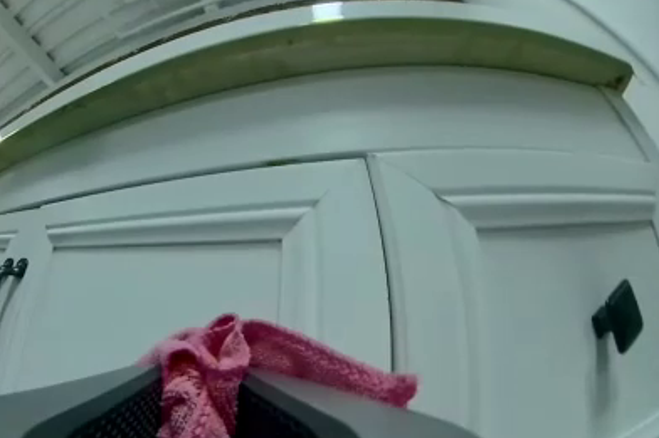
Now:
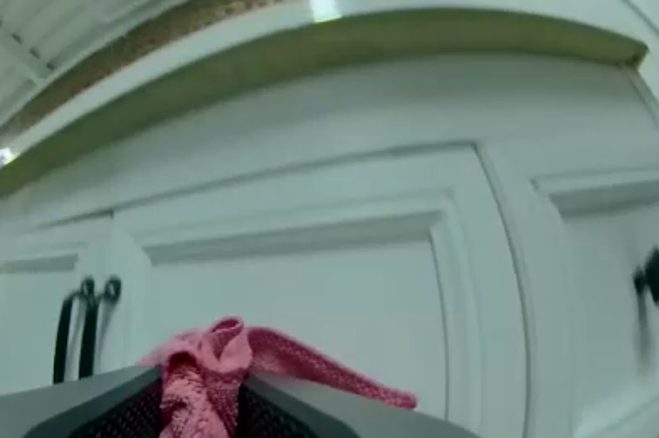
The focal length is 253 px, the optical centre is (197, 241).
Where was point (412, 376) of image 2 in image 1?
hidden
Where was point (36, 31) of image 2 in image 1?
[54, 35]
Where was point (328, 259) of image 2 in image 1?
[176, 256]
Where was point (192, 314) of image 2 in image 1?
[65, 296]
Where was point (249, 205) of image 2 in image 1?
[130, 203]
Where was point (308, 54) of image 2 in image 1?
[218, 68]
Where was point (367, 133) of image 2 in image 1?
[250, 139]
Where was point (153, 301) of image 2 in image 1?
[45, 282]
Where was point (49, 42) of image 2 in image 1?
[65, 48]
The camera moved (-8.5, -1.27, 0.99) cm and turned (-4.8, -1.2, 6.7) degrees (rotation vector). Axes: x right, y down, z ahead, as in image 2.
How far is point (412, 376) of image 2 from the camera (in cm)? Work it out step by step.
Same point in image 1: hidden, so can't triangulate
Estimated depth ≈ 9.8 cm
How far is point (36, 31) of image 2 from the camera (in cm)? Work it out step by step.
Same point in image 1: (54, 35)
Lens distortion: too large to triangulate
Estimated depth ≈ 169.8 cm
